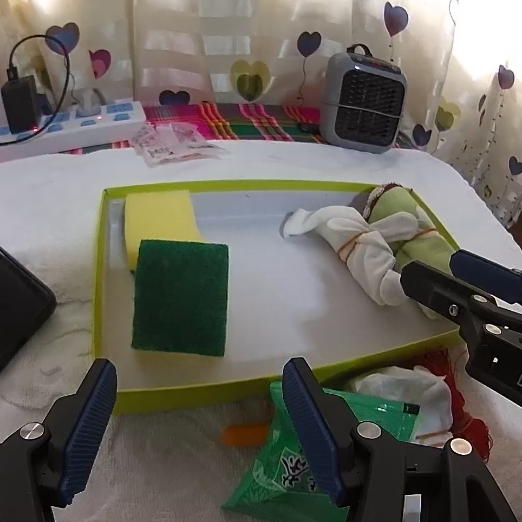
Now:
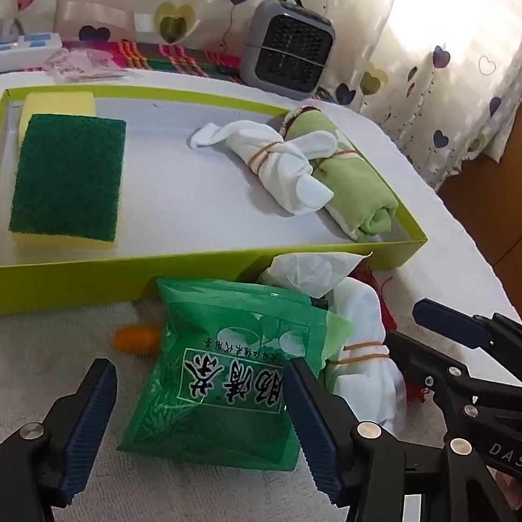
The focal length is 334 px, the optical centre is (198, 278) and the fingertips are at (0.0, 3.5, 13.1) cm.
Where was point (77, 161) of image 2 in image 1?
[186, 288]
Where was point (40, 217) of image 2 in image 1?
[159, 338]
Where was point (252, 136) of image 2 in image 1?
[339, 228]
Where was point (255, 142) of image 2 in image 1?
[343, 233]
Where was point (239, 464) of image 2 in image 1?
out of view
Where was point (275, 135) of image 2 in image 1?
[360, 222]
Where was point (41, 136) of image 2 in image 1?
[153, 264]
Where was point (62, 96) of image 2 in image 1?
[160, 198]
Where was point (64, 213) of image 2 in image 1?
[180, 335]
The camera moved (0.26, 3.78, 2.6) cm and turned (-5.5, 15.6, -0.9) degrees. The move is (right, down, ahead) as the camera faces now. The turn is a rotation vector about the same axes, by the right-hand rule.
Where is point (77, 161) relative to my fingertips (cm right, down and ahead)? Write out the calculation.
In image 1: (186, 288)
Lens distortion: too large to triangulate
Estimated depth ≈ 12.6 cm
Right of the camera ≈ -5.0 cm
Down from the camera ≈ -4.8 cm
From the fingertips = (right, down, depth) − fingertips = (-5.0, -4.8, 12.6) − (0.0, 3.5, 13.1) = (-5.0, -8.3, -0.5) cm
Between the fingers? no
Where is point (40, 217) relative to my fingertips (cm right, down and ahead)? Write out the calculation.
In image 1: (159, 338)
Lens distortion: large, but it mostly cancels out here
Without the rotation = (159, 338) rotated by (5.5, -15.6, 0.9) degrees = (62, 307)
Shift in y = 307 − 217 = 90 px
Pixels from centre = 307 − 278 = 29 px
Depth = (focal length × move down − pixels from centre × move ahead) / shift = (334 × 3.78 − 29 × 2.6) / 90 = (1262.52 − 75.4) / 90 = 1187.12 / 90 = 13.2 cm
Right of the camera ≈ -6.9 cm
Down from the camera ≈ -2.6 cm
From the fingertips = (right, down, depth) − fingertips = (-6.9, -2.6, 13.2) − (0.0, 3.5, 13.1) = (-6.9, -6.1, 0.1) cm
Between the fingers? no
